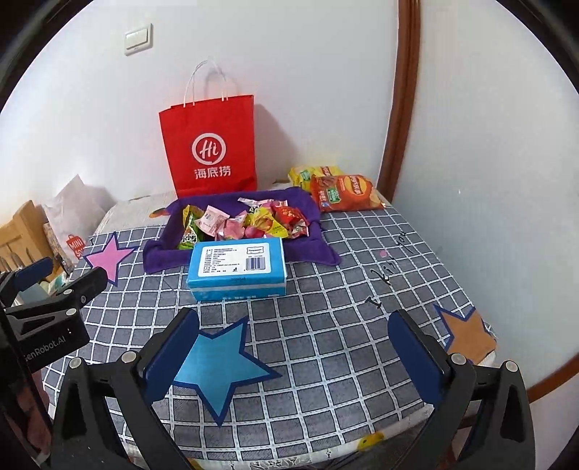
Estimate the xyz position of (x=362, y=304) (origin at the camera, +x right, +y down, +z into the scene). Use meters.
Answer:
(0.115, 0.099, 0.356)

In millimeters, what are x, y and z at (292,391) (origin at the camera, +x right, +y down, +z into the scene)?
(-3, 191, 246)

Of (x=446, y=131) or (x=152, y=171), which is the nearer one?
(x=446, y=131)

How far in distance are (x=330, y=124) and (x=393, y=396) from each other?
0.697 m

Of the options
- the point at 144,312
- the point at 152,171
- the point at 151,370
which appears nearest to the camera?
the point at 151,370

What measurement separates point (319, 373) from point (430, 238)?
56.6 cm

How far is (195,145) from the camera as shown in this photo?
0.455 meters

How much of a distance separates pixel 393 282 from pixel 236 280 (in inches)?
11.11

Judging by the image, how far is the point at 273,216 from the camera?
443 mm

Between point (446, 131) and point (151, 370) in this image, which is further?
point (446, 131)

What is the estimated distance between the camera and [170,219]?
453 millimetres

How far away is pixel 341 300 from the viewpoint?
362 millimetres

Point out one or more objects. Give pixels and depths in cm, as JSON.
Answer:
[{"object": "stiff red paper bag", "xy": [210, 148], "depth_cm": 46.9}, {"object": "orange chip bag", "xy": [344, 193], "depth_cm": 54.3}, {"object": "checked tablecloth", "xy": [326, 325], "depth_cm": 32.3}, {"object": "blue paper star", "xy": [221, 362], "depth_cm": 26.8}, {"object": "yellow bag", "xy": [308, 174], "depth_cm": 59.9}, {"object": "brown star", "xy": [467, 333], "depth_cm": 29.2}]

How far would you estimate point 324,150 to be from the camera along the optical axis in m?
0.669

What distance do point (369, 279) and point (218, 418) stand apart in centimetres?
33.7

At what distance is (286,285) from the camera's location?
38.0 centimetres

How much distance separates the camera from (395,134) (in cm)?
63.3

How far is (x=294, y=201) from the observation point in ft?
1.777
